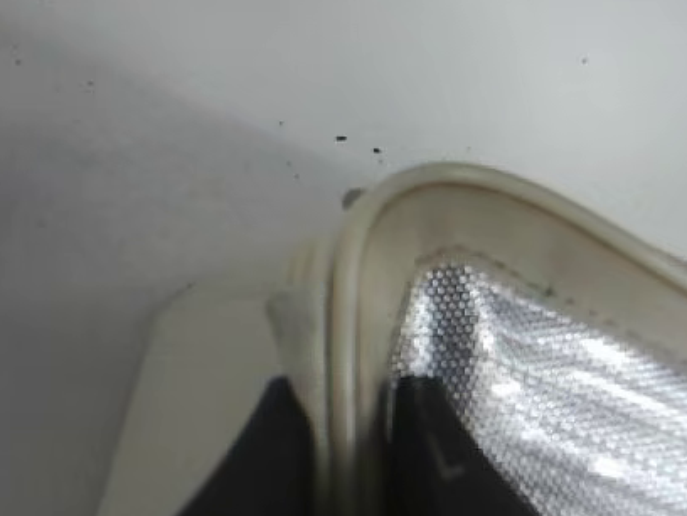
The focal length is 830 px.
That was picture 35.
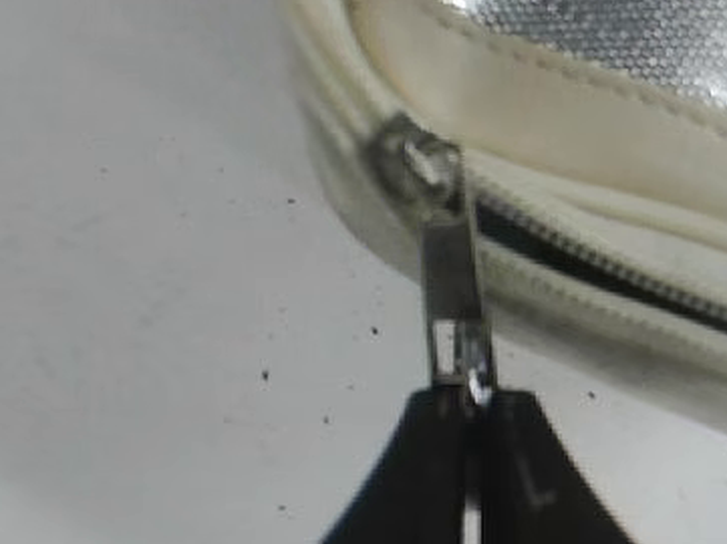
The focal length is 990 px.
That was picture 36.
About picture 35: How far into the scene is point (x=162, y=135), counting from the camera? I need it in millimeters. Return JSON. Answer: {"estimate_mm": 227}
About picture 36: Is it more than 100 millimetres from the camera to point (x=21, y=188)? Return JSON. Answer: {"estimate": true}
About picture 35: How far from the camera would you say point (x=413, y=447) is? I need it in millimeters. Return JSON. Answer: {"estimate_mm": 100}
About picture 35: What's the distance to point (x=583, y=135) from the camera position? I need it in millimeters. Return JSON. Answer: {"estimate_mm": 271}
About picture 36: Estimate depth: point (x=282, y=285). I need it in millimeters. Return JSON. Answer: {"estimate_mm": 252}
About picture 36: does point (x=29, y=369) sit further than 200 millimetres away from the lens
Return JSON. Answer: {"estimate": true}
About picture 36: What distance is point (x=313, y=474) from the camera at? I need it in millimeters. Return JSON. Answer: {"estimate_mm": 249}
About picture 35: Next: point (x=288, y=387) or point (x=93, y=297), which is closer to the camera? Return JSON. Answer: {"estimate": "point (x=288, y=387)"}
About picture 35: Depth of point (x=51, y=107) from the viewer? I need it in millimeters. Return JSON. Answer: {"estimate_mm": 218}
